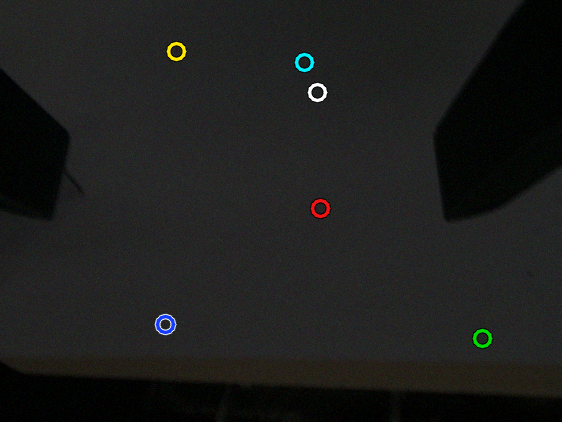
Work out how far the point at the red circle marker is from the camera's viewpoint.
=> 24.0 cm
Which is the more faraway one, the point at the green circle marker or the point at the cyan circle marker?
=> The point at the green circle marker
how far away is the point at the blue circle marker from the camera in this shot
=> 38.0 cm
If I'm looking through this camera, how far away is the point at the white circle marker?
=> 19.1 cm
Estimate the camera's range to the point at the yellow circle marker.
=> 19.3 cm
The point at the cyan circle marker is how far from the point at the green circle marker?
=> 24.7 cm
